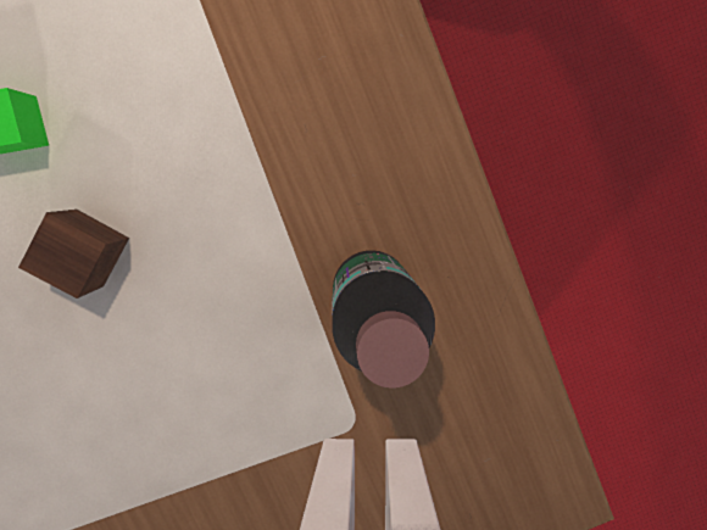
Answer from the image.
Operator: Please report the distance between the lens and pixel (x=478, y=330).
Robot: 37.0 cm
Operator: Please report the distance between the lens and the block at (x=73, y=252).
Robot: 31.6 cm
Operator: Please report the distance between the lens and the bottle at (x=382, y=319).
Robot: 22.3 cm
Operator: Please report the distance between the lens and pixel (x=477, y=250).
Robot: 36.2 cm
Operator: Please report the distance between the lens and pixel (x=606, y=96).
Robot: 102.2 cm
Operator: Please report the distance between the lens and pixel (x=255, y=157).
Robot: 34.7 cm
